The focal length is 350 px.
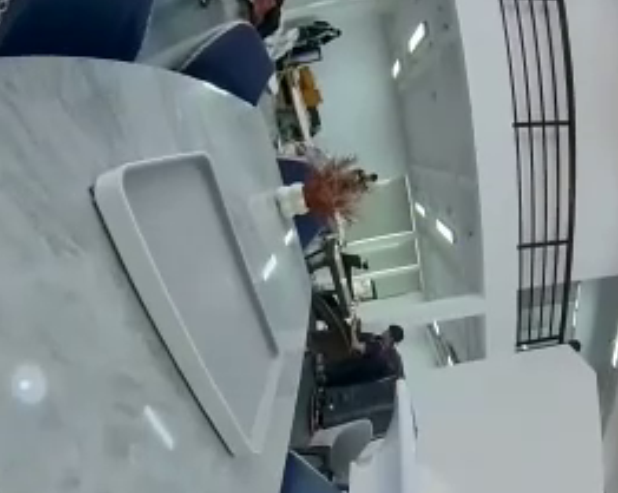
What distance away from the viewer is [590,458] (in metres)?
2.212

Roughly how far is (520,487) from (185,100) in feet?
11.094

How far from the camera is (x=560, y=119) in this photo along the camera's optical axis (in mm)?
3611

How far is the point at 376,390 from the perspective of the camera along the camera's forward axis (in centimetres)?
335.7

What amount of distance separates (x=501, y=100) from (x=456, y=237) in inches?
72.10

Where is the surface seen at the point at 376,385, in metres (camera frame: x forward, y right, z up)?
(3.433, 0.677, -1.410)

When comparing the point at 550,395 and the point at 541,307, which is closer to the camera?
the point at 550,395

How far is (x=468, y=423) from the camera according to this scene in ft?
9.952

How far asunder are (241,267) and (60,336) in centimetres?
37.8

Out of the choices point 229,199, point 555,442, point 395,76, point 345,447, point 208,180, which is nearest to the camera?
point 208,180

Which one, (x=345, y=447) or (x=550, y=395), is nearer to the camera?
(x=345, y=447)

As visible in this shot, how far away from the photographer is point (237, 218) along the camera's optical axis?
715 mm

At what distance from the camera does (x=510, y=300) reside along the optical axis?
408.6 centimetres

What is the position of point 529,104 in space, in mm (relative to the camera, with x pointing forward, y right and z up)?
(3668, 2317, 1741)

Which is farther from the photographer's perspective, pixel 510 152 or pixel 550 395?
pixel 510 152

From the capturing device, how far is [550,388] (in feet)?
10.282

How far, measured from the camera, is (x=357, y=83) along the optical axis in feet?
19.828

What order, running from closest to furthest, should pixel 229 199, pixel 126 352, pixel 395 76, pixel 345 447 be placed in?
pixel 126 352 < pixel 229 199 < pixel 345 447 < pixel 395 76

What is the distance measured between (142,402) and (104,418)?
0.178 feet

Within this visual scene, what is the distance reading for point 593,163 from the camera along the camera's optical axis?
11.825 ft

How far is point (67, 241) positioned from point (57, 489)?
0.196m

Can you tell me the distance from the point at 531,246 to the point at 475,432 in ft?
8.007

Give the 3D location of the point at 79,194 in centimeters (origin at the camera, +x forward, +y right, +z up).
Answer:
(32.5, -20.9, 5.8)
